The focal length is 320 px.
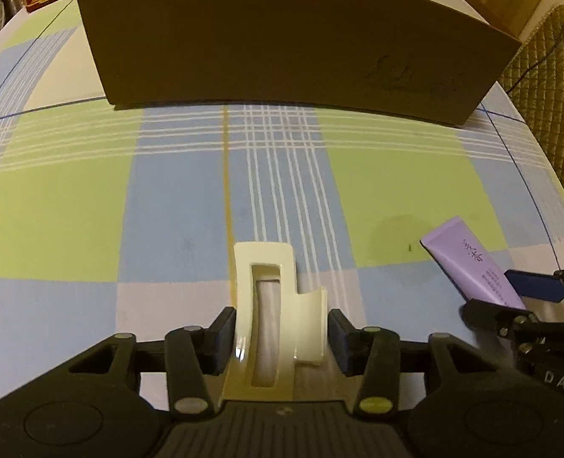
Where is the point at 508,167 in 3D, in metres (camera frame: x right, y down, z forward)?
(0.240, -0.067, 0.266)

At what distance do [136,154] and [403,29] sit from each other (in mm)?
216

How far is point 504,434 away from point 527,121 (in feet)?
3.01

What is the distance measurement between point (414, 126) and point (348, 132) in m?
0.07

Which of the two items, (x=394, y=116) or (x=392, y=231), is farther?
(x=394, y=116)

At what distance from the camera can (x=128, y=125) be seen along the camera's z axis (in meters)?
0.23

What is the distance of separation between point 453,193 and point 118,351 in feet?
0.84

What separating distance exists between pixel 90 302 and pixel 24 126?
0.669 ft

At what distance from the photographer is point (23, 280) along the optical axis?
15.7cm

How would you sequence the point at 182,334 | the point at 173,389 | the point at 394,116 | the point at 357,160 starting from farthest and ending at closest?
the point at 394,116 → the point at 357,160 → the point at 182,334 → the point at 173,389

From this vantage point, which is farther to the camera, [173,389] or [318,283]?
[318,283]

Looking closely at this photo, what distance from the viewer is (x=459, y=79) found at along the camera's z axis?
0.724ft

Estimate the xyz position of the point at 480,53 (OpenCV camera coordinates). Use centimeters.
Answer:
(16.2, -14.5, 19.1)

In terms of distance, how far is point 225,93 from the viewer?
236mm

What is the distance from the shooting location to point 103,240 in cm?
18.0

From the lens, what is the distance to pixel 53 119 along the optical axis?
0.730ft

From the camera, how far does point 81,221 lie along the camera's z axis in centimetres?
18.4

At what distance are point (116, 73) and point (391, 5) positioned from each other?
0.21 meters

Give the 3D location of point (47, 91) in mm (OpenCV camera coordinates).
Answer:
(-244, -146, 238)

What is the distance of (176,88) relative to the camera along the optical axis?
0.23m

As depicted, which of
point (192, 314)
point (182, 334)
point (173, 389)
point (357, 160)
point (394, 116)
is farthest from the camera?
point (394, 116)

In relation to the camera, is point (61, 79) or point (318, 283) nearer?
point (318, 283)

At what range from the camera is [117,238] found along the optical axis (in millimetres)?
182
